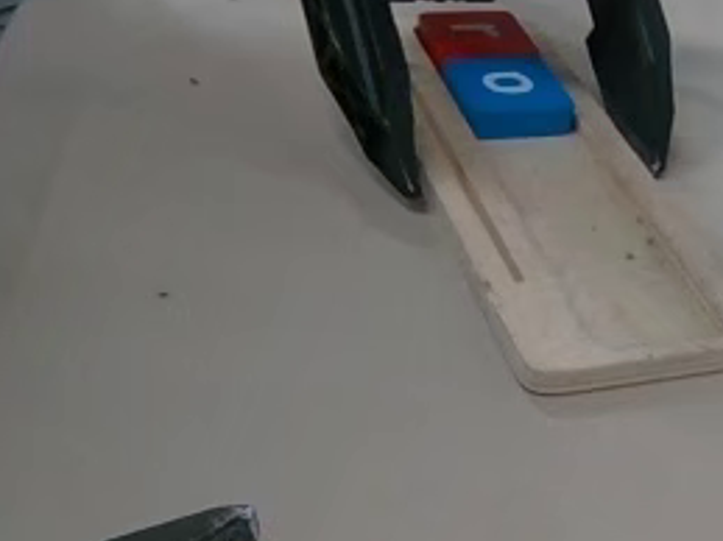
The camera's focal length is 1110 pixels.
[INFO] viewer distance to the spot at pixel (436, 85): 322 mm.
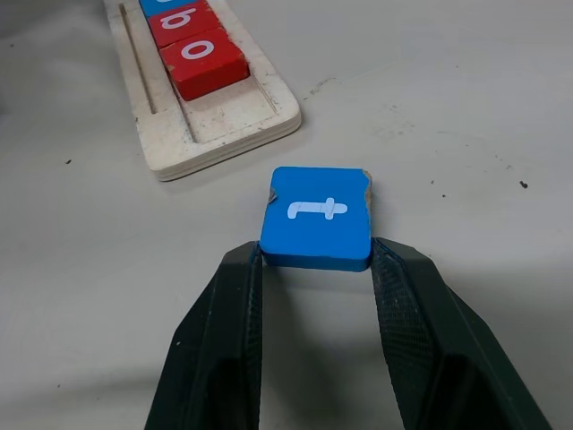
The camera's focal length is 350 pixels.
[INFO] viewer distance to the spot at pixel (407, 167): 113 mm.
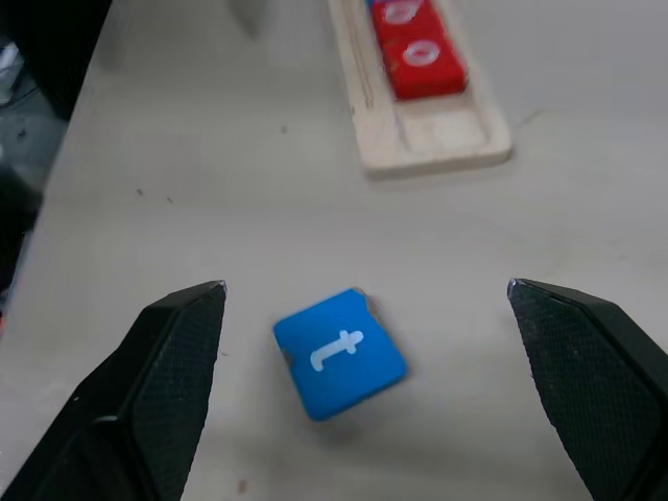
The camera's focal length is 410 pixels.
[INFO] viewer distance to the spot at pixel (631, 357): 64 mm.
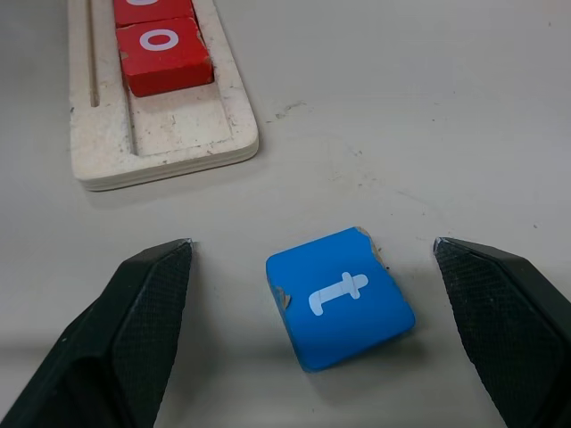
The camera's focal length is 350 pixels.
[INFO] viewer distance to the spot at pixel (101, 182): 105 mm.
